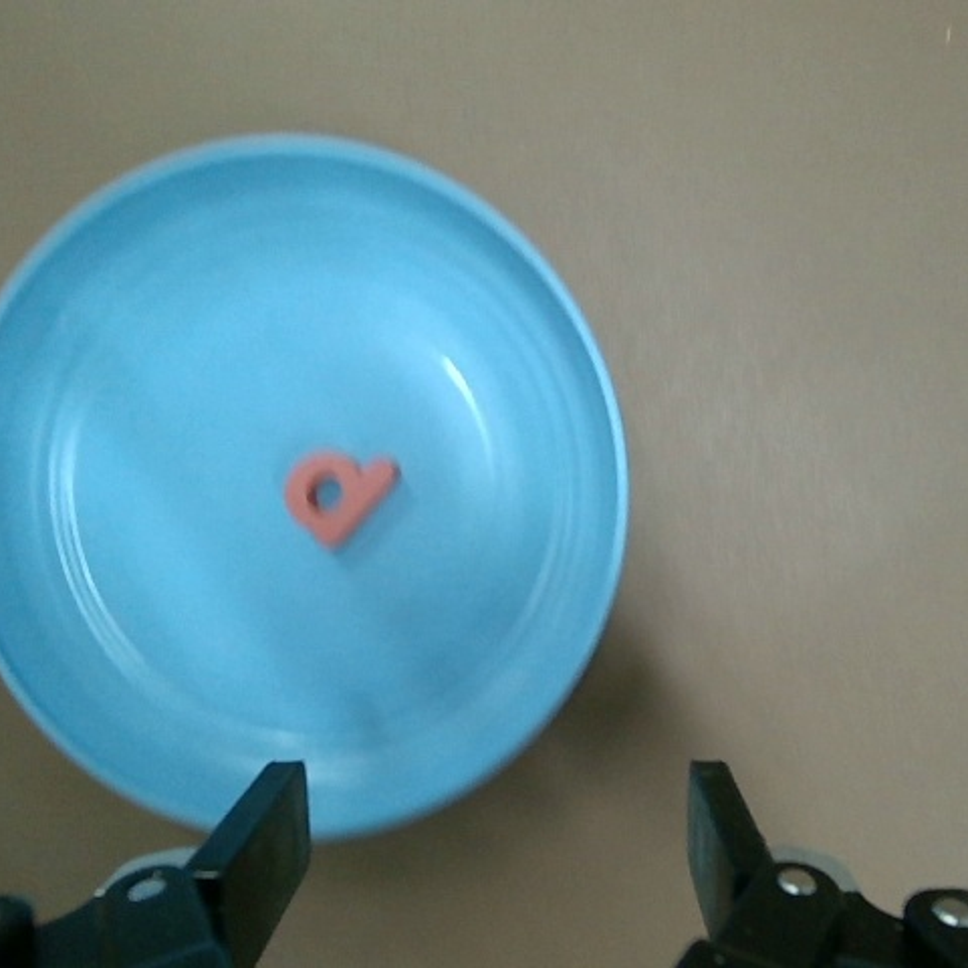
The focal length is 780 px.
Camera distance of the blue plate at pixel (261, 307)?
0.241 m

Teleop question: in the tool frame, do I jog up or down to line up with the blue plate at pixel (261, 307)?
up

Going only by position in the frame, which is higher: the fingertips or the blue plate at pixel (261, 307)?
the blue plate at pixel (261, 307)

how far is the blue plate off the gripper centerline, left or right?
0.078 m left

